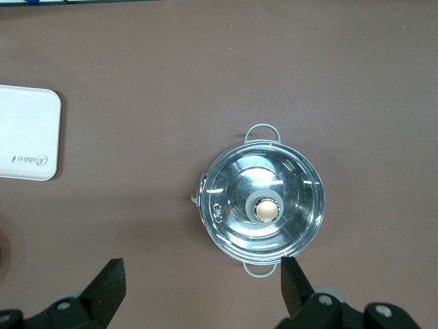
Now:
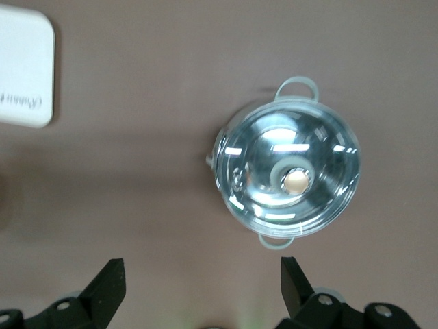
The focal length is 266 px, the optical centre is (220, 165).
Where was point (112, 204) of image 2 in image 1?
[109, 248]
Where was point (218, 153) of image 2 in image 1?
[200, 192]
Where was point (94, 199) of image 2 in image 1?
[92, 244]
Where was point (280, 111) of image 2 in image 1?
[251, 152]
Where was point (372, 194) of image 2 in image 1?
[347, 220]
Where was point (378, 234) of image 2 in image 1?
[360, 258]
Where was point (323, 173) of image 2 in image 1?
[298, 204]
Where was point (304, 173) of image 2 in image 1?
[273, 202]
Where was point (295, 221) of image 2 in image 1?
[276, 248]
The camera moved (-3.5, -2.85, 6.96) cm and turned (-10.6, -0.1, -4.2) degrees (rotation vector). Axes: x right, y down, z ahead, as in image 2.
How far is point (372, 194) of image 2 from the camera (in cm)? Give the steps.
Same point in image 1: (347, 220)
Lens distortion: small
Without the rotation = (347, 220) rotated by (10.6, 0.1, 4.2) degrees = (342, 179)
Parallax in x = 342 − 372 = -30 px
Pixels from centre = 342 − 220 = 122 px
Depth = (focal length × move right − pixels from centre × move ahead) / parallax = (266 × (-3.5) − 122 × 6.96) / (-30) = (-931 − 849.12) / (-30) = -1780.12 / (-30) = 59.3 cm
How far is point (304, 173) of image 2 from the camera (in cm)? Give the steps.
Same point in image 1: (273, 202)
Lens distortion: small
Without the rotation = (273, 202) rotated by (10.6, 0.1, 4.2) degrees = (272, 156)
Parallax in x = 272 − 304 = -32 px
Pixels from centre = 272 − 220 = 52 px
Depth = (focal length × move right − pixels from centre × move ahead) / parallax = (266 × (-3.5) − 52 × 6.96) / (-32) = (-931 − 361.92) / (-32) = -1292.92 / (-32) = 40.4 cm
